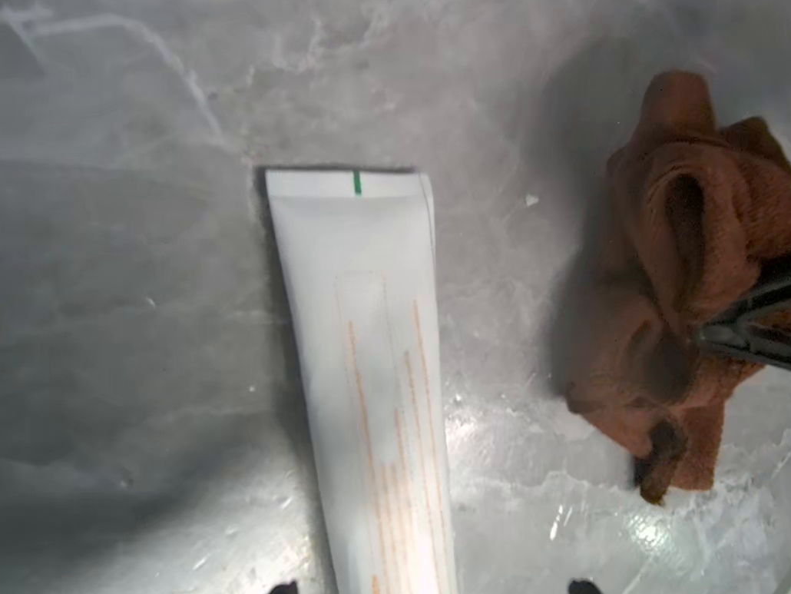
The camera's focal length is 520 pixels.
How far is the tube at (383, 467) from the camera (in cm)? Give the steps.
Physical span ≈ 3.8 cm
Edges: (318, 479), (446, 456)
Span in pixels = √((446 - 318)² + (479 - 456)²) = 130 px
Depth = focal length × physical span / span in pixels = 520 × 3.8 / 130 = 15.2 cm
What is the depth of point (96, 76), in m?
0.124
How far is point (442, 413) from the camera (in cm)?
16.3
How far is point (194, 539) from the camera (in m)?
0.135
